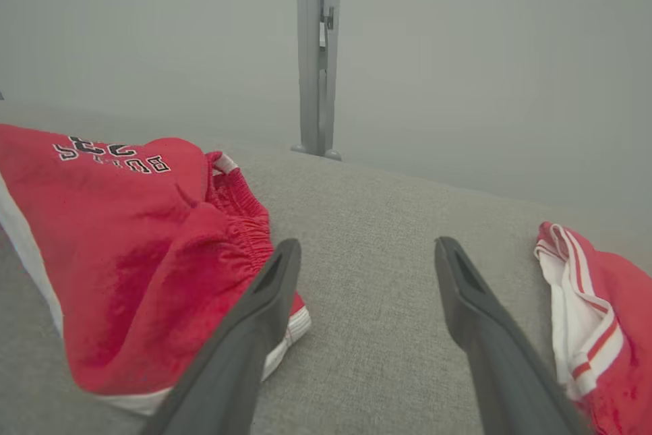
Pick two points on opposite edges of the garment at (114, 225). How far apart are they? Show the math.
Real size ~ 15.0 cm
Endpoints: (33, 280), (224, 154)
Size in the image = sqrt((224 - 33)**2 + (280 - 154)**2) = 229 px
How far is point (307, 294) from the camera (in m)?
0.218
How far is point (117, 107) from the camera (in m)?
0.803
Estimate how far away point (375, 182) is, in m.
0.365
